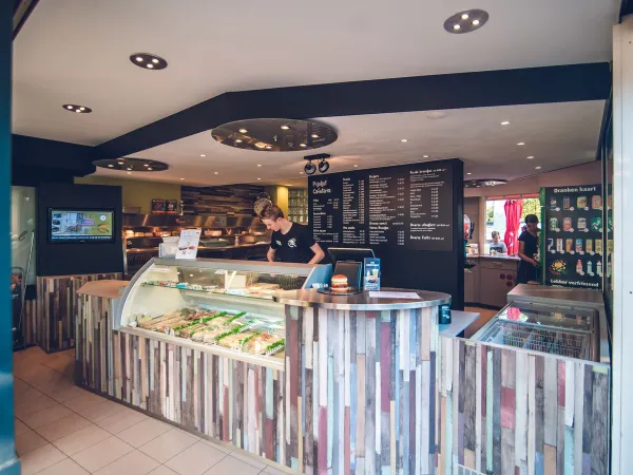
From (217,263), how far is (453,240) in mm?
3588

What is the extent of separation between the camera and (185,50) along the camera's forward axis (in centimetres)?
244

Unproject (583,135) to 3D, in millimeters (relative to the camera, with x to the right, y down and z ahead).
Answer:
(2733, -1041, 3662)

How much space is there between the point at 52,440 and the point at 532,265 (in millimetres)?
6272

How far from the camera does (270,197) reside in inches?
412

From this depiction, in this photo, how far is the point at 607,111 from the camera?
283 cm

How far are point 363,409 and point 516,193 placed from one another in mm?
7210

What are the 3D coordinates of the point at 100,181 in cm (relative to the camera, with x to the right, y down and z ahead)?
(-427, -112, 709)

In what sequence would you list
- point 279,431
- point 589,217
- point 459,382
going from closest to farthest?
point 459,382, point 279,431, point 589,217

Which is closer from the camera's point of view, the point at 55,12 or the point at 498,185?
the point at 55,12

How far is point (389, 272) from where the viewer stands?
231 inches

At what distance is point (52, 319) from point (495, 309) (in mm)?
7206

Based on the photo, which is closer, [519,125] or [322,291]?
[322,291]

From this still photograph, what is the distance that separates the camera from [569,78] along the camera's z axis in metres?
2.63

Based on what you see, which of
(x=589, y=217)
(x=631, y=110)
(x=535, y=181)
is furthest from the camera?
(x=535, y=181)

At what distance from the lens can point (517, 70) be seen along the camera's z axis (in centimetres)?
274

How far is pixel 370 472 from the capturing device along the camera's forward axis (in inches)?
84.9

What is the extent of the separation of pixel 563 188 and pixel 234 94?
11.3 ft

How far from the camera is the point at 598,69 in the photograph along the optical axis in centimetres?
258

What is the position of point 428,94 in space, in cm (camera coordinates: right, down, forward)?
(91, -115, 289)

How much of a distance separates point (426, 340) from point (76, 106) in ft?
12.8

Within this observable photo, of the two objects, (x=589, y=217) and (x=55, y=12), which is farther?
(x=589, y=217)

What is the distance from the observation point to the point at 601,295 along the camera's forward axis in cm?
308
